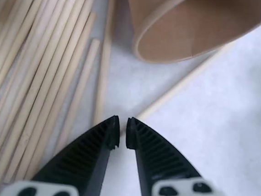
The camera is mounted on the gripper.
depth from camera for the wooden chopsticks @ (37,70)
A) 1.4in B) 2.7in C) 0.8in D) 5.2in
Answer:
D
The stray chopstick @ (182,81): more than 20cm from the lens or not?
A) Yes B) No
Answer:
B
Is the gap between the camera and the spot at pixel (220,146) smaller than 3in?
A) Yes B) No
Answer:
B
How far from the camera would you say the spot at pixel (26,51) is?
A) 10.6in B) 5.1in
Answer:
B
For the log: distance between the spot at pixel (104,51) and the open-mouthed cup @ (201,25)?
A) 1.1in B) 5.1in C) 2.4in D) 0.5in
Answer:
C
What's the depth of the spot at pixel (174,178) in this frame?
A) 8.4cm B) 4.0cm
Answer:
A
